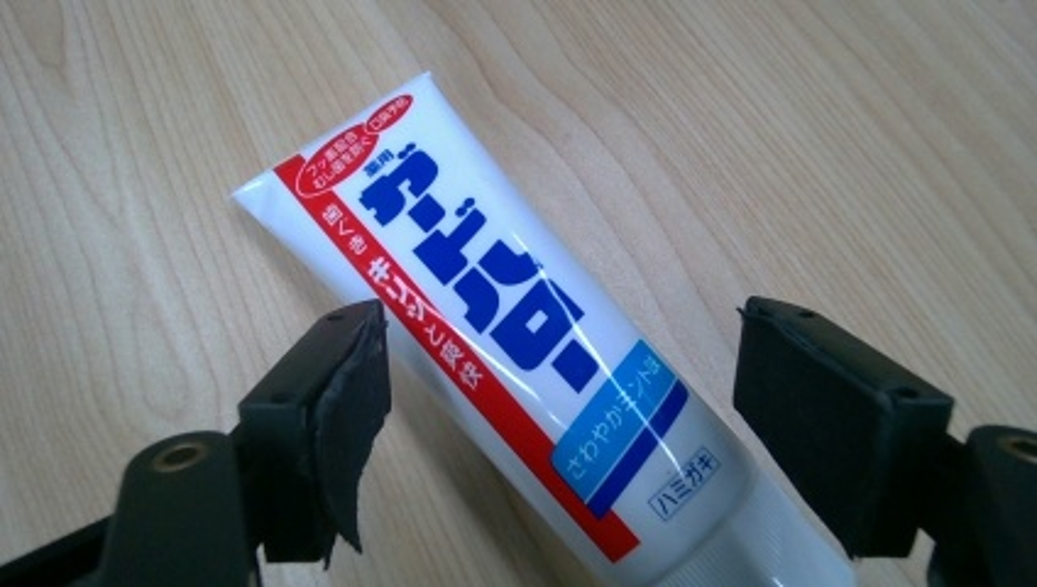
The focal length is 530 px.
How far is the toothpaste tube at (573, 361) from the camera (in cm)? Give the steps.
True size ~ 3.8 cm
Endpoints: (479, 443), (625, 317)
Apparent size = sqrt((625 - 479)**2 + (443 - 317)**2) = 193 px
Distance from the camera = focal length * true size / apparent size = 530 * 3.8 / 193 = 10.4 cm
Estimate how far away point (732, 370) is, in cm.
14.1
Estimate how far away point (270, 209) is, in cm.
12.8
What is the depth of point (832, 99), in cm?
17.2
